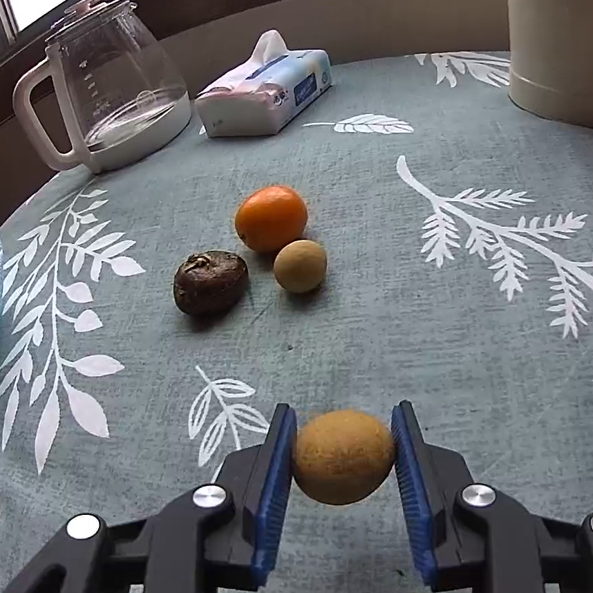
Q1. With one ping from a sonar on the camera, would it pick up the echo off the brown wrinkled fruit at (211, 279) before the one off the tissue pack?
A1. yes

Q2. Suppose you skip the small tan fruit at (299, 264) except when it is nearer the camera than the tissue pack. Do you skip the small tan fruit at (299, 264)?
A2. no

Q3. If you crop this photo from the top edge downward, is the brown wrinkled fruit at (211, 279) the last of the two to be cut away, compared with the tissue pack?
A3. yes

